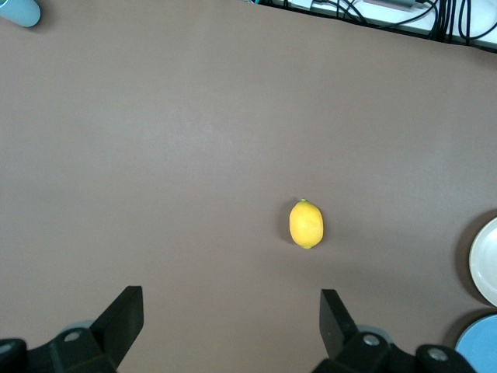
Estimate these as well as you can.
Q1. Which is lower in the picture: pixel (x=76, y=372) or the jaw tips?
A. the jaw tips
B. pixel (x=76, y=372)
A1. B

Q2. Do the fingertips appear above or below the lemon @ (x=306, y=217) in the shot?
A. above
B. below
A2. B

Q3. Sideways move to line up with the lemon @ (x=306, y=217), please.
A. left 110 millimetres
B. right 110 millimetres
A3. B

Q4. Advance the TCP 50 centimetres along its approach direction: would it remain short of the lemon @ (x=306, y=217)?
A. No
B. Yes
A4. A

